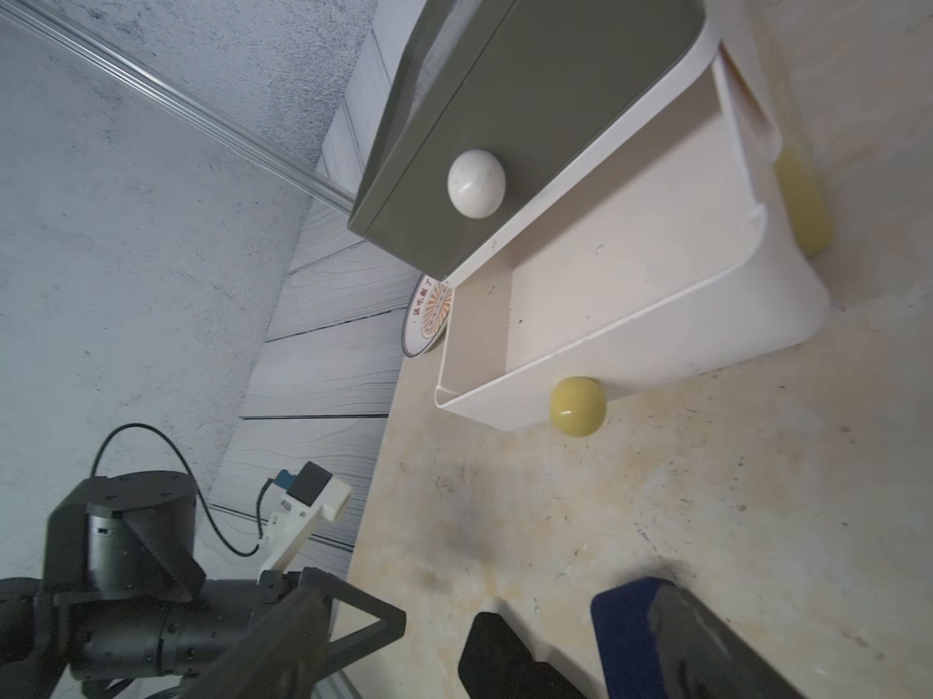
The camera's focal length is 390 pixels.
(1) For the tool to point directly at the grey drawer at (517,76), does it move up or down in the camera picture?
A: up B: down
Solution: A
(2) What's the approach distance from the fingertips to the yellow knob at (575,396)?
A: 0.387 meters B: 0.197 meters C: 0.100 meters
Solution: C
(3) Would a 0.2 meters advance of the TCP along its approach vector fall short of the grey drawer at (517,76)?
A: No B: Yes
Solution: A
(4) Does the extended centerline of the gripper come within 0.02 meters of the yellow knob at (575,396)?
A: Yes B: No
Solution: B
